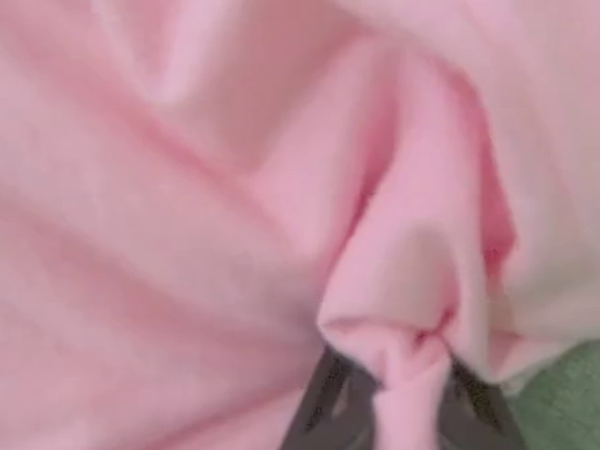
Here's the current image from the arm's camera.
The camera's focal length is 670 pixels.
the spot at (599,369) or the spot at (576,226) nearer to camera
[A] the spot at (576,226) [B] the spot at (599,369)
[A] the spot at (576,226)
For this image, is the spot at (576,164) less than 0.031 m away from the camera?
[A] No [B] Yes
[A] No
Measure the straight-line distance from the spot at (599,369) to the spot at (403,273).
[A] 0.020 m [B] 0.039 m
[B] 0.039 m
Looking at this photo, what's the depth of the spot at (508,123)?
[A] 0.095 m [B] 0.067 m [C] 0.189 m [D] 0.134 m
[B] 0.067 m
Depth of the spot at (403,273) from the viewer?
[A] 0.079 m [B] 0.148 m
[A] 0.079 m
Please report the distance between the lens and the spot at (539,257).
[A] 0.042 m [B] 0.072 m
[B] 0.072 m
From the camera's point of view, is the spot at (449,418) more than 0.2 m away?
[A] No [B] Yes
[A] No
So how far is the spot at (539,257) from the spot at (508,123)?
0.016 m.
